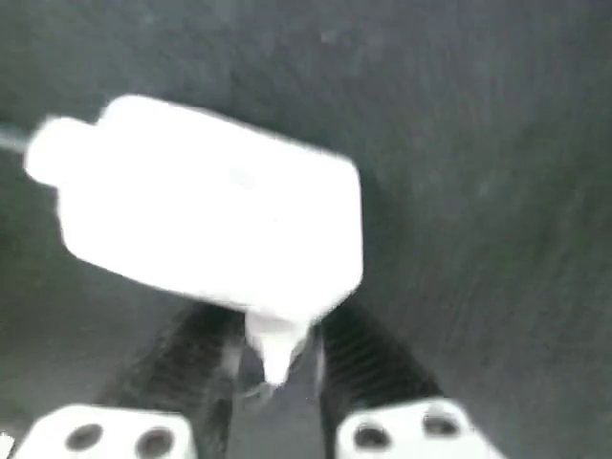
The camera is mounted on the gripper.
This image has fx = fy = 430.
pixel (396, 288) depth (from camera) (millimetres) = 106
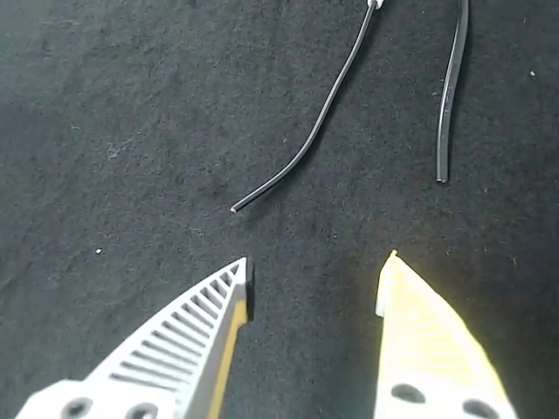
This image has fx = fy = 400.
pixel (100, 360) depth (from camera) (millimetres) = 174
